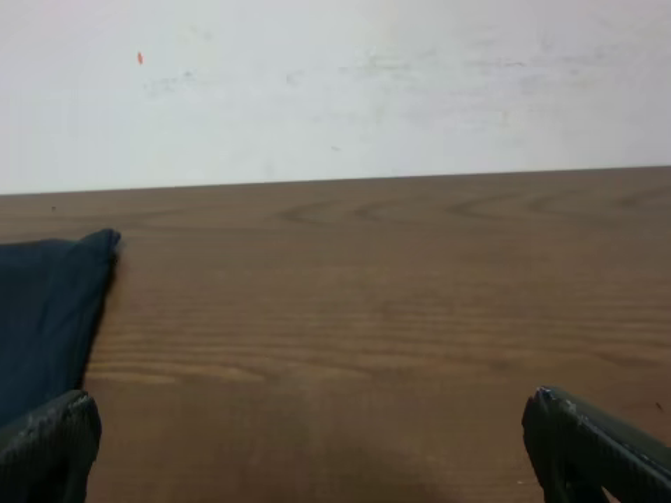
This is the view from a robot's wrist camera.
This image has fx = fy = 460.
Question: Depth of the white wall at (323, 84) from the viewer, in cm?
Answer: It's about 56.2 centimetres away.

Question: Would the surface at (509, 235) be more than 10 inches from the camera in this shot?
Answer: yes

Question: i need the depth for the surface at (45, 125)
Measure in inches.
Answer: Estimated at 22.3 inches.

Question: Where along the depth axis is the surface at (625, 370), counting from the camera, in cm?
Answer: Estimated at 32.5 centimetres.

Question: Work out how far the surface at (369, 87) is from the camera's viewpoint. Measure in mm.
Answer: 566 millimetres, roughly.

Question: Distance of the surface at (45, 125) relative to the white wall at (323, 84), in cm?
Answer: They're about 36.4 centimetres apart.

